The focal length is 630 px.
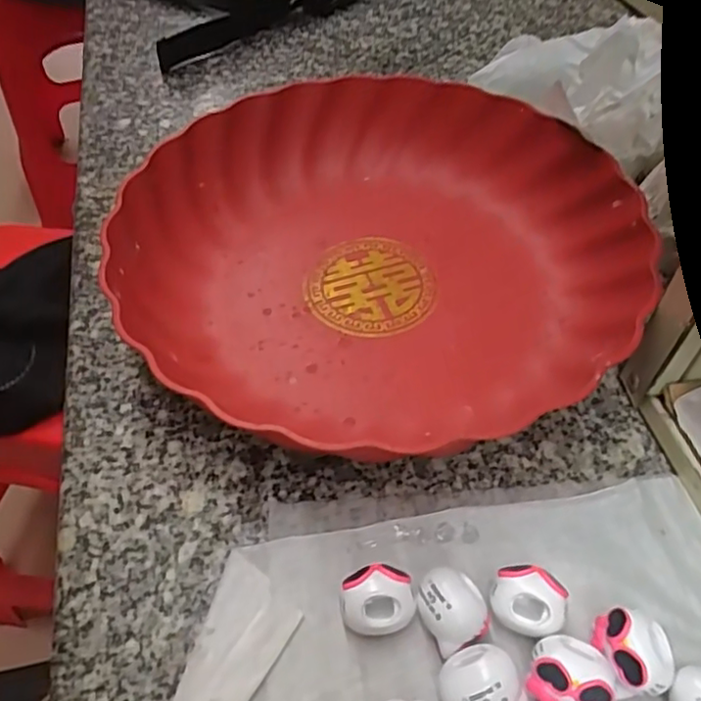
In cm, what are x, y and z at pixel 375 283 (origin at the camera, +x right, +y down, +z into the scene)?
(1.3, -3.5, 32.7)

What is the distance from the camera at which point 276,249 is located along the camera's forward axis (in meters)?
0.345

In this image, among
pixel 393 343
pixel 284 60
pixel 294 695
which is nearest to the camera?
pixel 294 695

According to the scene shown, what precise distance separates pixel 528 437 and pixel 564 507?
3.7 centimetres

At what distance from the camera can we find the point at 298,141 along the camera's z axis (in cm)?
37.7

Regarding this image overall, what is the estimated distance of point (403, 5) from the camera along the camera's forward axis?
53.4 cm

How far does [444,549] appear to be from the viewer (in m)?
0.237

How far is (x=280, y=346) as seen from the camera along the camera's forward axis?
30.2cm

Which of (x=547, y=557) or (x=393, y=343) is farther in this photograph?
(x=393, y=343)

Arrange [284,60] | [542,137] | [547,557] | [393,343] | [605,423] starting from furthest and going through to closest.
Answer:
[284,60]
[542,137]
[393,343]
[605,423]
[547,557]

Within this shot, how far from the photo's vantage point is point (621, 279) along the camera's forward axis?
0.934 ft

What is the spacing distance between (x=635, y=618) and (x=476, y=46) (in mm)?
439

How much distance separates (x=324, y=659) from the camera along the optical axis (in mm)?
213

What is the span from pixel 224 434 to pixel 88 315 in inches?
4.17

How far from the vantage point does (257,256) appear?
1.119ft

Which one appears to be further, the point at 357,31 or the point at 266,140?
the point at 357,31

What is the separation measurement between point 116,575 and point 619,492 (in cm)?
19.2

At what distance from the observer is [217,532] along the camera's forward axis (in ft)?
0.805

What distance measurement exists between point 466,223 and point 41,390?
16.77 inches

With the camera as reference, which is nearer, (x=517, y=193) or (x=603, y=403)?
(x=603, y=403)

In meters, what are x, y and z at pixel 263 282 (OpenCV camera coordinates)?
(-0.045, -0.035, 0.328)

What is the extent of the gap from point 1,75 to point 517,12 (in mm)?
1514

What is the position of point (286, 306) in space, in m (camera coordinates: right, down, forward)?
(-0.032, -0.022, 0.316)
